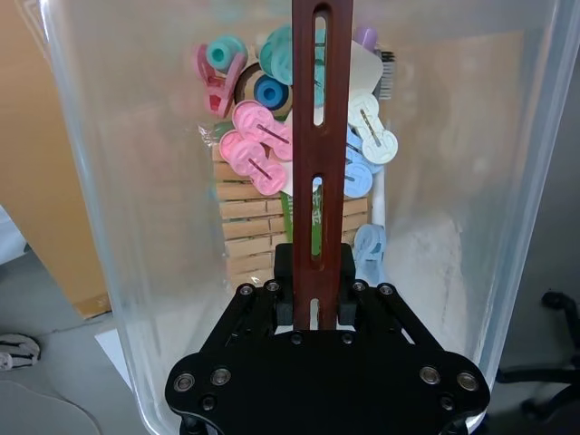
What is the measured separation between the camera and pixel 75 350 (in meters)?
1.124

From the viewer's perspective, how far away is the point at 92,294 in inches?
19.04

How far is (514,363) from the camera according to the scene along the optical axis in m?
1.372

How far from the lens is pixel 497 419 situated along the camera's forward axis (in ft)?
4.702

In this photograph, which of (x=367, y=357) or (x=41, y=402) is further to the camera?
(x=41, y=402)

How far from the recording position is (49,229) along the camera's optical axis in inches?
17.30

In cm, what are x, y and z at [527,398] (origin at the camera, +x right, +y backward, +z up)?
(94.9, -139.5, -71.4)

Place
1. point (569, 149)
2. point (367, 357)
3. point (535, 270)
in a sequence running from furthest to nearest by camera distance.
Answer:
point (535, 270) → point (569, 149) → point (367, 357)

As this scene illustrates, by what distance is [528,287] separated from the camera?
48.24 inches

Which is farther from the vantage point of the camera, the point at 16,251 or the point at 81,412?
the point at 81,412

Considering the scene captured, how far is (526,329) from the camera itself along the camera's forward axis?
1303 millimetres

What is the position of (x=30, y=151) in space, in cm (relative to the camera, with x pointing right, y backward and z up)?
(-29.3, -39.9, 7.5)

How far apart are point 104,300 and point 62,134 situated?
229mm

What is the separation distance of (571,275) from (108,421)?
170.6cm

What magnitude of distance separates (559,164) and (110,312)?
1218mm

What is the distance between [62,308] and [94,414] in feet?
1.502

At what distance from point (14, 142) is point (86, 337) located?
36.04 inches

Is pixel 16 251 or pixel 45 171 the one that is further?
pixel 16 251

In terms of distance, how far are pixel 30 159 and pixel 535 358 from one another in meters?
1.688

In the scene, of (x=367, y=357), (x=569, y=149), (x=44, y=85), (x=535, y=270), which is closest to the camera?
(x=367, y=357)

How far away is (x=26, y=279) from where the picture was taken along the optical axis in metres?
1.003

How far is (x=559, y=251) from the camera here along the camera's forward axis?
1171mm

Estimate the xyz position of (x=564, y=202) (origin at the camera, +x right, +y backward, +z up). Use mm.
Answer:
(858, -1095, 48)
